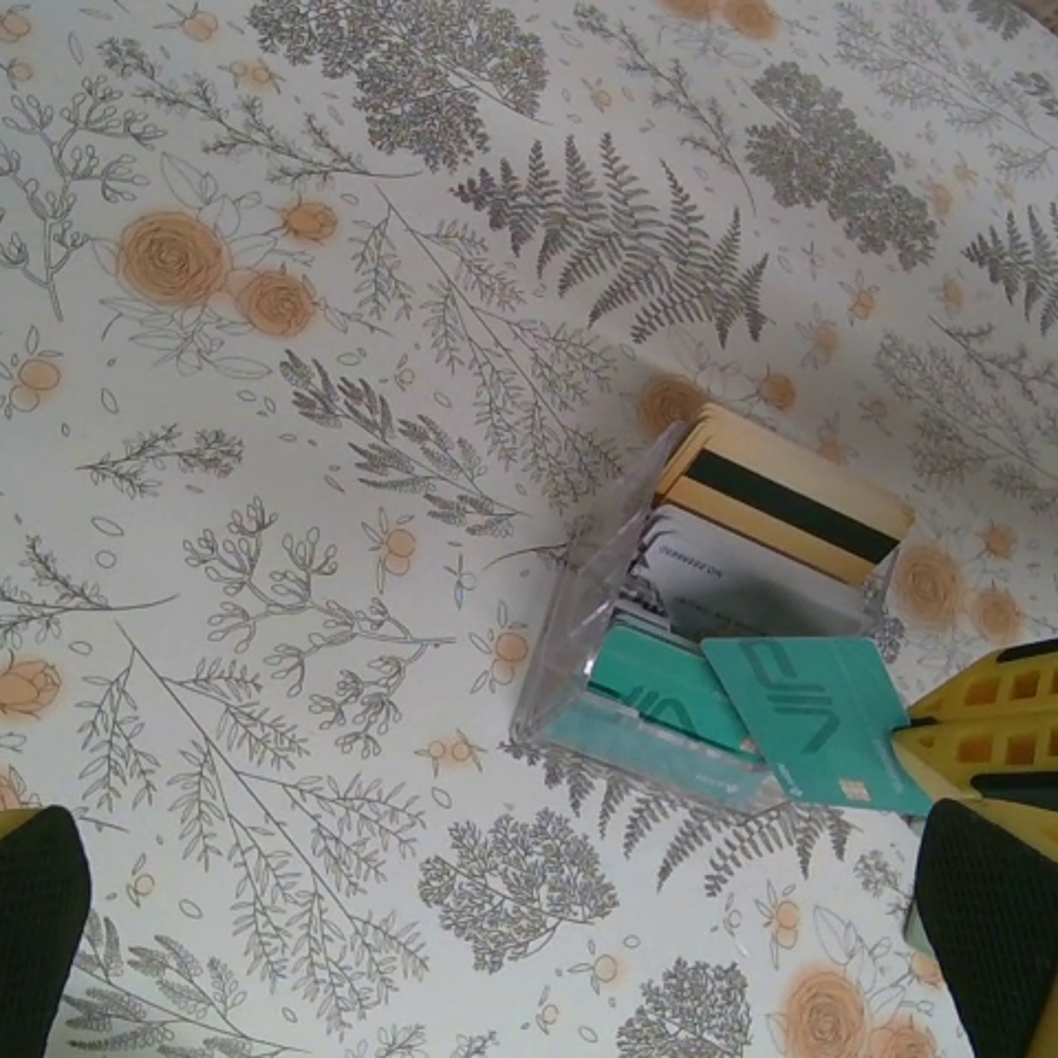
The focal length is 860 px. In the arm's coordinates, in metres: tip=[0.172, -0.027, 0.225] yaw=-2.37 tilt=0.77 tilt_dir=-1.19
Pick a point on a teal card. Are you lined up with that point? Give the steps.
Teal card: at (816, 699)
Where the gripper would land, going straight down: (279, 782)
Offset right in the picture ~ 0.155 m
Offset up in the picture ~ 0.023 m
Picture right, in the arm's axes = (cos(yaw), sin(yaw)) = (cos(-2.37), sin(-2.37)) = (-0.717, -0.697)
Picture up, in the arm's axes = (-sin(yaw), cos(yaw)) = (0.697, -0.717)
Move = offset right * picture right + offset up * picture up = 0.155 * (-0.717, -0.697) + 0.023 * (0.697, -0.717) = (-0.095, -0.125) m
New position = tip + move = (0.172, -0.027) + (-0.095, -0.125) = (0.077, -0.152) m
Distance to move = sqrt((-0.095)**2 + (-0.125)**2) = 0.157 m
Lined up (within 0.02 m)? 0.157 >= 0.02, so no
